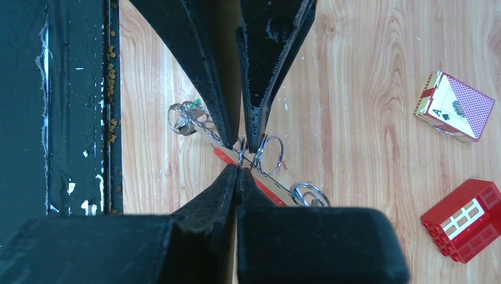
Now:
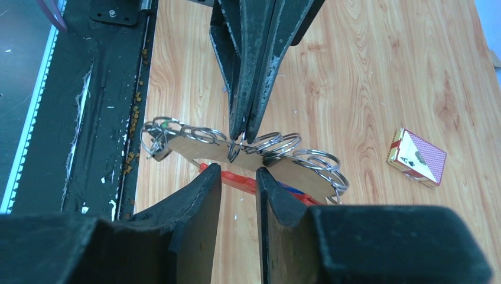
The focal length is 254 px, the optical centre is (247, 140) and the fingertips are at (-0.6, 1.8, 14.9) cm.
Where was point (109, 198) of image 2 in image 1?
[94, 172]
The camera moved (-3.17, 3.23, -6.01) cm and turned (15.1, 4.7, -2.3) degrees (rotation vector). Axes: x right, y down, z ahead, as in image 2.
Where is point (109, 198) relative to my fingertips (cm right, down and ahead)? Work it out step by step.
Match in image 1: (94, 172)
Lens distortion: small
Corrected for the turn = (94, 172) rotated by (-15.1, -4.7, 2.3) degrees = (49, 241)
Parallax in x = 49 - 109 = -60 px
Pixels from centre = 49 - 247 = -198 px
Depth = (focal length * move right - pixels from centre * move ahead) / parallax = (254 * (-3.17) - (-198) * (-6.01)) / (-60) = (-805.18 - 1189.98) / (-60) = -1995.16 / (-60) = 33.3 cm
Right of the camera ≈ -18.4 cm
Down from the camera ≈ 7.7 cm
From the fingertips = (right, down, depth) - fingertips = (-18.4, 7.7, 33.3) - (-0.6, 1.8, 14.9) = (-17.8, 5.9, 18.4) cm
Between the fingers? no
